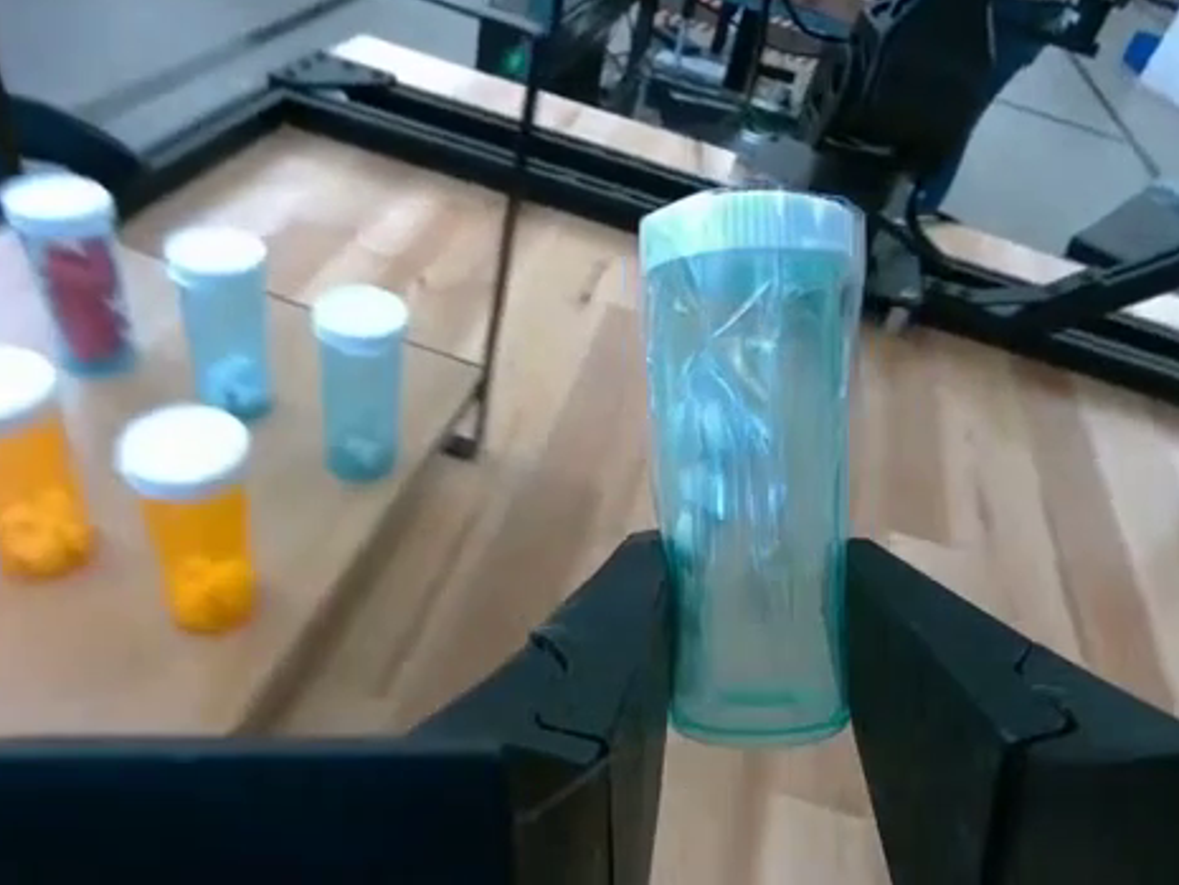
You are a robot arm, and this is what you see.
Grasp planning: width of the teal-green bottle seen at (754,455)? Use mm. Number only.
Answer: 24
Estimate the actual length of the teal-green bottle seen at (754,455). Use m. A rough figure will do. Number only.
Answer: 0.06
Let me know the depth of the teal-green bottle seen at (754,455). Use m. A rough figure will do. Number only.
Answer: 0.10
